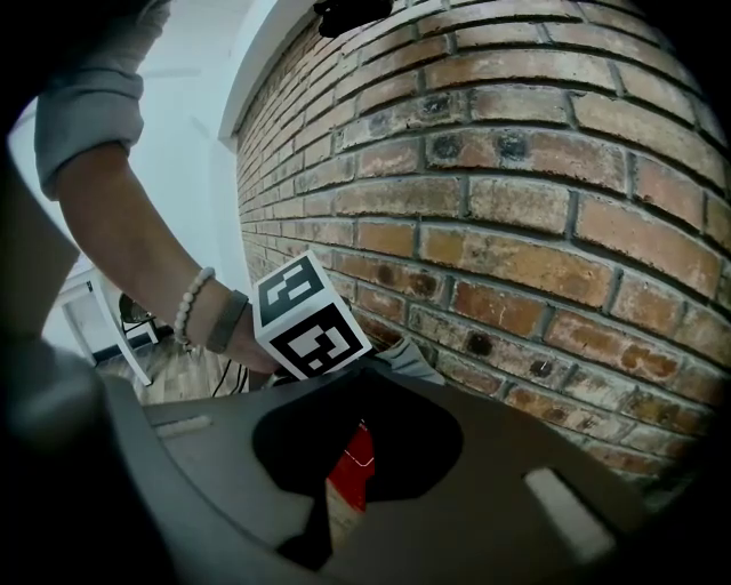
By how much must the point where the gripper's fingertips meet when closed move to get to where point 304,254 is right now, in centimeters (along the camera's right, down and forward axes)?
(-4.7, -8.3, 4.0)

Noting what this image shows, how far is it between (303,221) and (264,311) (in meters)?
0.376

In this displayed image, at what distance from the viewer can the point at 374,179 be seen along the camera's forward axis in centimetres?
24.6

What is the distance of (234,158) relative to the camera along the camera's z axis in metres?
0.907

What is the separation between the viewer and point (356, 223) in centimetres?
29.6

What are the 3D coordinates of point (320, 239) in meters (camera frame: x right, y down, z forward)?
(-0.104, -0.113, 0.386)

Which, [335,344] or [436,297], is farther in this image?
[436,297]

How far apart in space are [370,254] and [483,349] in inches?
8.95

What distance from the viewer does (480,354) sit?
7.99 inches

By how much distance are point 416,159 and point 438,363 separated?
11.99 inches

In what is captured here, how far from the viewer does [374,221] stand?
270 millimetres

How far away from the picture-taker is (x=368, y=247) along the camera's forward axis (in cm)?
29.3

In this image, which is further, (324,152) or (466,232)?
(324,152)

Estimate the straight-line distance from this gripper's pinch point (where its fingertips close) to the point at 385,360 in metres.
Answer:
0.140

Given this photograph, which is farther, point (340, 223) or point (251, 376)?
point (340, 223)

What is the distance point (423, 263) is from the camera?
232 millimetres

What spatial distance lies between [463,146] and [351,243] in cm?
23.4

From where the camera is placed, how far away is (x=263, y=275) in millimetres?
859

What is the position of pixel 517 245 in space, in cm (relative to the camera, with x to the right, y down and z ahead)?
(16.2, -4.5, 14.5)

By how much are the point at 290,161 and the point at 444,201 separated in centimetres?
45.1

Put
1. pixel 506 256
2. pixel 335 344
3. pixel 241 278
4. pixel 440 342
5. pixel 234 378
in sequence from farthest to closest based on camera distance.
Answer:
pixel 241 278, pixel 234 378, pixel 440 342, pixel 506 256, pixel 335 344

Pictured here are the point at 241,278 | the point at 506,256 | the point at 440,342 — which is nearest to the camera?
the point at 506,256

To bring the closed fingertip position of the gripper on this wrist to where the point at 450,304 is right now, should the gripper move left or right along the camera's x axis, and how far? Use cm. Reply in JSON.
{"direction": "right", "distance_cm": 12.2}

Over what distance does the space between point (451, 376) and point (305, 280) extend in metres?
0.264

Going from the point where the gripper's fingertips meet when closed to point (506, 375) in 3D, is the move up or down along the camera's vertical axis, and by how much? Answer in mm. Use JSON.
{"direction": "down", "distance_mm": 66}

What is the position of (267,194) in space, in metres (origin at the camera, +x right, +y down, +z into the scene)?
(-0.374, -0.357, 0.565)

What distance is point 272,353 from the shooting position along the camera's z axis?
0.341 ft
